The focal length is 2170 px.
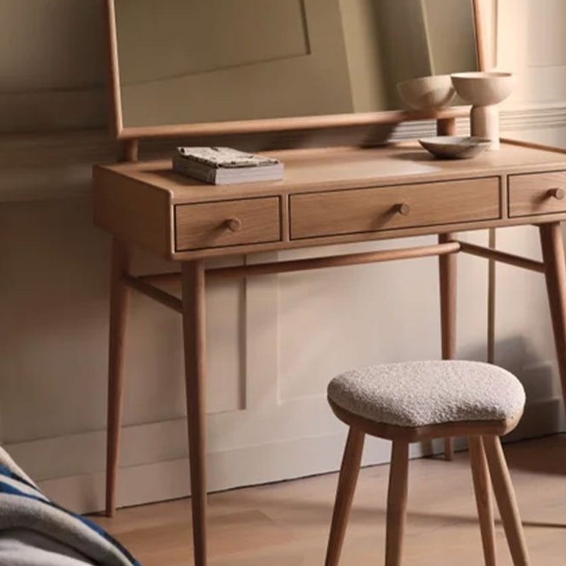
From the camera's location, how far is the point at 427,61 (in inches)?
207

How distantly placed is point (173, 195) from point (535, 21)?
1.82 m

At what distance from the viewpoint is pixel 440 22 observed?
5298mm

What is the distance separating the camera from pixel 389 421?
398cm

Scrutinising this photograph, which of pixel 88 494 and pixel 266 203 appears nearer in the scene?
pixel 266 203

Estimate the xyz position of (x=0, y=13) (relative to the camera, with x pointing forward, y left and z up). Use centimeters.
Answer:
(476, 62, 59)

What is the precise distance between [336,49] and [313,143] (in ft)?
0.98

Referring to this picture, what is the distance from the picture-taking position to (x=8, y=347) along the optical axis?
196 inches

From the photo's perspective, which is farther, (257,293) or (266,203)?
(257,293)

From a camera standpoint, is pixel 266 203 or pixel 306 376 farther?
pixel 306 376

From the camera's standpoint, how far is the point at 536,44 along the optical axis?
5.79 m

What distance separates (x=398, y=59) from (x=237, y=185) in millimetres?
939

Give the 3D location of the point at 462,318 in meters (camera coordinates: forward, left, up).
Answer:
(5.84, -0.48, -0.09)

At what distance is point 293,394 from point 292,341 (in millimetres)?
145

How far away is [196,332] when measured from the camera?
4.46 metres

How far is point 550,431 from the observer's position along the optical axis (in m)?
6.11

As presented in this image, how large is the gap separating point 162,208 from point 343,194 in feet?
1.41

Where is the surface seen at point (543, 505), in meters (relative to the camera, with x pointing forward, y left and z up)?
(5.31, -0.64, -0.54)

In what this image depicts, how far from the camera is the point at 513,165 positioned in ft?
15.9

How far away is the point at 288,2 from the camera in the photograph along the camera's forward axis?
198 inches

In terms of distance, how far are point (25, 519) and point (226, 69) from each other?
246cm
